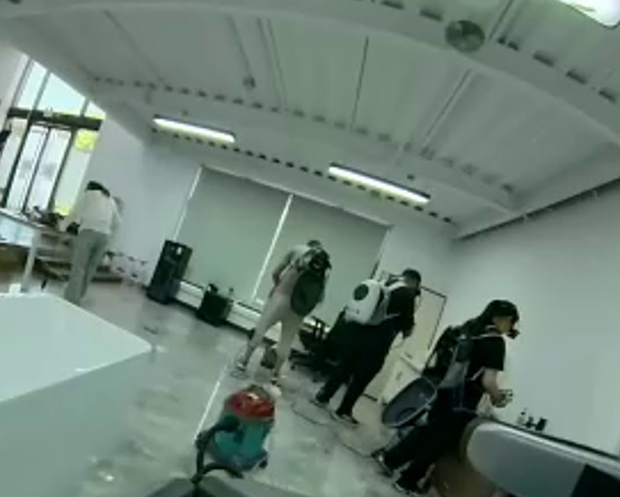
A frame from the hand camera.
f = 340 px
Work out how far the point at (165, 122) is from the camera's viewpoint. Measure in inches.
174.7 in
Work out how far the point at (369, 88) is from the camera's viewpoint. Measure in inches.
125.6 in
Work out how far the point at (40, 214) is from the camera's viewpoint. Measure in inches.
128.3 in
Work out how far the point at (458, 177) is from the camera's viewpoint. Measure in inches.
161.4 in
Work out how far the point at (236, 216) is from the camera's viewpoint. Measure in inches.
210.1 in
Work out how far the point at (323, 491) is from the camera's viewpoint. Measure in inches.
75.1 in
